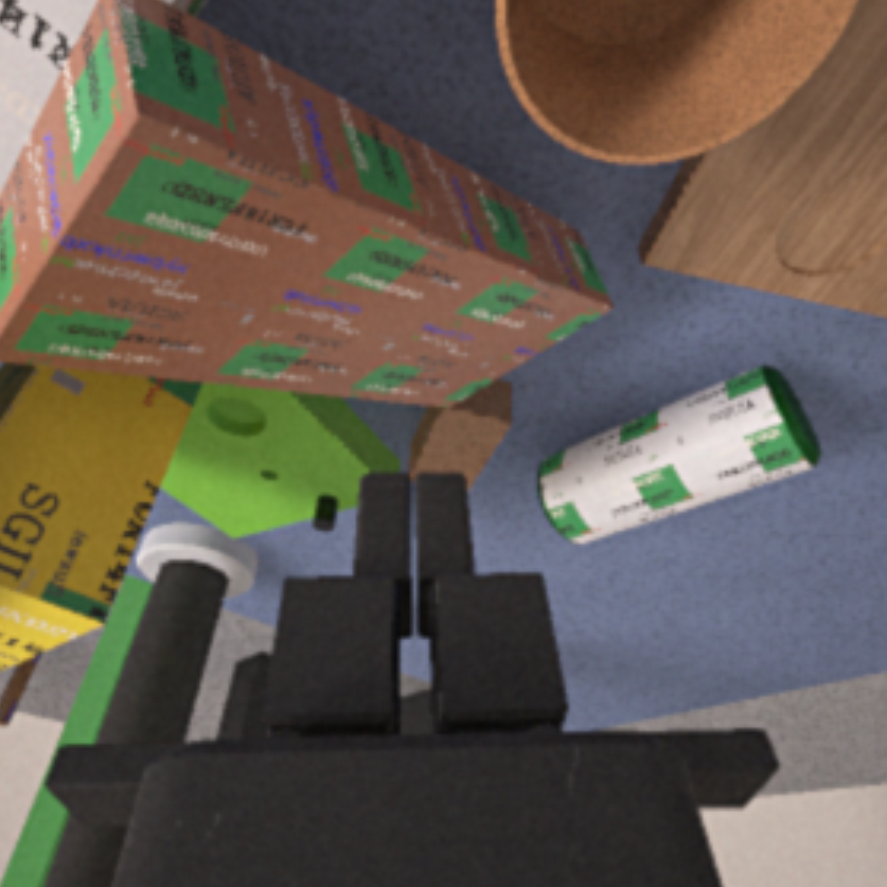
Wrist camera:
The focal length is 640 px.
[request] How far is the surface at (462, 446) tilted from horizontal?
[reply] about 0 deg
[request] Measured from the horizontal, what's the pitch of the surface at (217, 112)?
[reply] about 90 deg
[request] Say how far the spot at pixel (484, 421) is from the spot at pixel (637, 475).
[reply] about 82 millimeters
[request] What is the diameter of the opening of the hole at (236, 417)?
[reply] about 32 millimeters
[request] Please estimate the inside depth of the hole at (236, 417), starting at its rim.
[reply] about 9 millimeters
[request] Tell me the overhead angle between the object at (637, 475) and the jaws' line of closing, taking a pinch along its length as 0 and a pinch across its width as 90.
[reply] about 43 deg
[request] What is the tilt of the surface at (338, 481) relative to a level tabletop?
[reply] about 2 deg
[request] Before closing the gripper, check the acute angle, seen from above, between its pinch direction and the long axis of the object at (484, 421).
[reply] about 74 deg
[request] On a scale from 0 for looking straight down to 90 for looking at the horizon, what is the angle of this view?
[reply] about 52 deg
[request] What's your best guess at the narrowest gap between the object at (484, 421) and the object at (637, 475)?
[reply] about 33 millimeters
